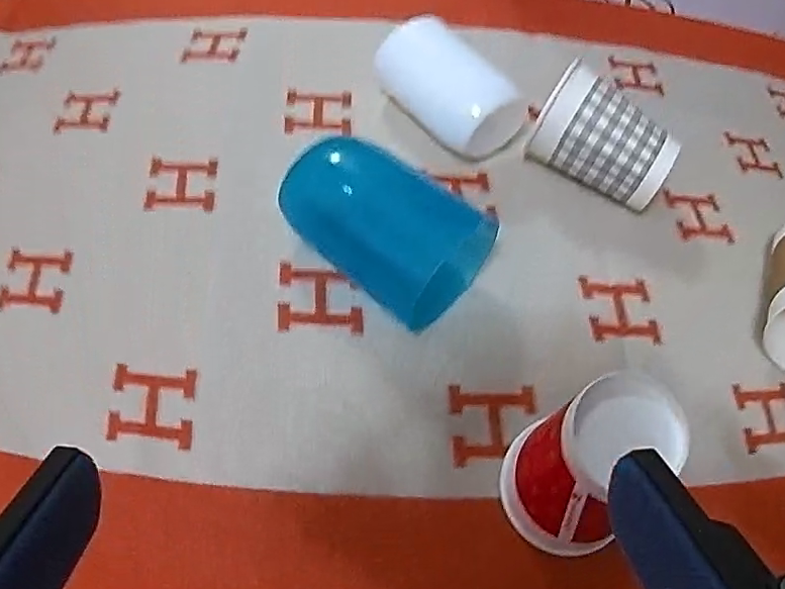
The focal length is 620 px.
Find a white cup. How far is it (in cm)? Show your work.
Location: (430, 72)
Opposite edges: (388, 35), (509, 142)
Apparent size = √((509 - 388)² + (142 - 35)²) = 162 px
Actual size ≈ 10.3 cm
Distance from the camera = focal length × actual size / apparent size = 620 × 10.3 / 162 = 39.4 cm
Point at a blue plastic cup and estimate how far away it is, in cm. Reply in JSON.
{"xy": [402, 236], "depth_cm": 28.6}
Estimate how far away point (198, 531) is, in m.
0.262
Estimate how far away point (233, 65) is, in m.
0.440
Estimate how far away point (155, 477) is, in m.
0.275
